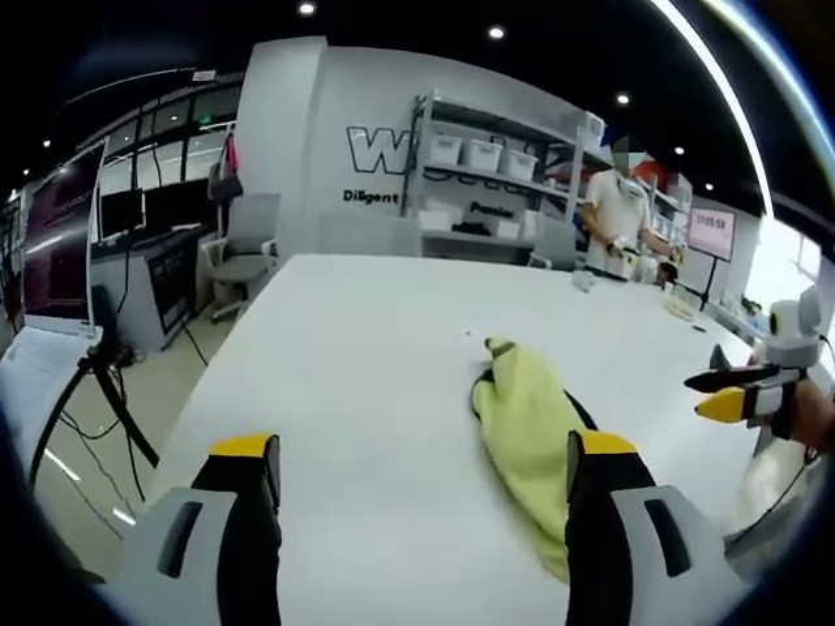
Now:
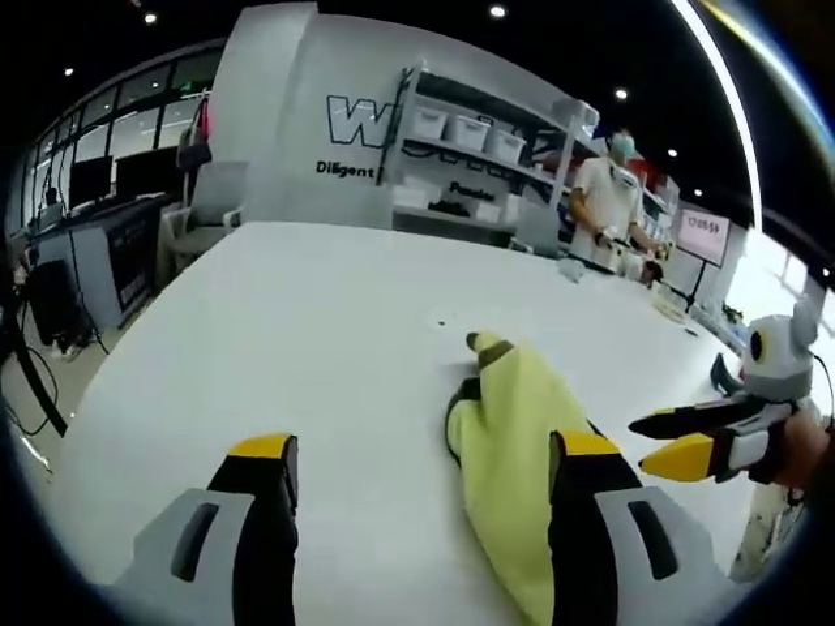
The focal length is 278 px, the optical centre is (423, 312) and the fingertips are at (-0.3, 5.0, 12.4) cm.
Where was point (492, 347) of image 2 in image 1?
[500, 347]
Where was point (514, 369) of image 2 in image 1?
[515, 359]
